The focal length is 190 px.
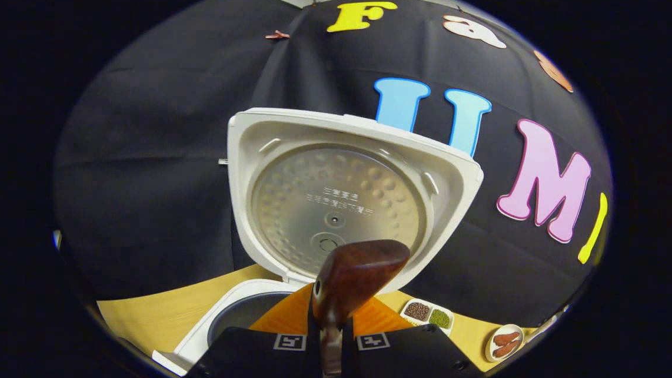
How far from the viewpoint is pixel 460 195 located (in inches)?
5.18

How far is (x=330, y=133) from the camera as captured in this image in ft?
0.46

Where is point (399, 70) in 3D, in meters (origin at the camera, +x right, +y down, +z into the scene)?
(0.177, -0.371, 0.398)

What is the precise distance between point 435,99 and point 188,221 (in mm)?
917

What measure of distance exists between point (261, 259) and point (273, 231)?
2.45 inches

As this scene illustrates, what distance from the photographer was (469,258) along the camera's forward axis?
400mm

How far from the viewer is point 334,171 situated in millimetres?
159

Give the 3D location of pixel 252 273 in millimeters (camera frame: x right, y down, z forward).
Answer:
(-180, 205, 340)

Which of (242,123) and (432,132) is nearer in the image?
(242,123)

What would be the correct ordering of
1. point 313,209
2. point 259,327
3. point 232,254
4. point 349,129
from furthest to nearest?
point 232,254 > point 313,209 > point 349,129 > point 259,327

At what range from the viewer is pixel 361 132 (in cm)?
12.9

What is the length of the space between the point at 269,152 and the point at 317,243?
0.393 ft

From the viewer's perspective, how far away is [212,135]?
561 millimetres

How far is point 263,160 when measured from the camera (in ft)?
0.52

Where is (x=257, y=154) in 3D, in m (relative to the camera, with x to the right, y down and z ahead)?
(-0.071, -0.036, 0.158)

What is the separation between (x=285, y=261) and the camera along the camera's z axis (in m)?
0.22

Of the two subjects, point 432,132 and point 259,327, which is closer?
point 259,327

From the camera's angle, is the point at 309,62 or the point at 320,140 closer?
the point at 320,140

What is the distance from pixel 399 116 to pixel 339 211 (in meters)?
0.38

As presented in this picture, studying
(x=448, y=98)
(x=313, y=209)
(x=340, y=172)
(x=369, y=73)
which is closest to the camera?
(x=340, y=172)

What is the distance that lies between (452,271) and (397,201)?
1.546ft

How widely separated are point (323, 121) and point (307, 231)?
127mm

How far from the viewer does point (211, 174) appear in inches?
23.63
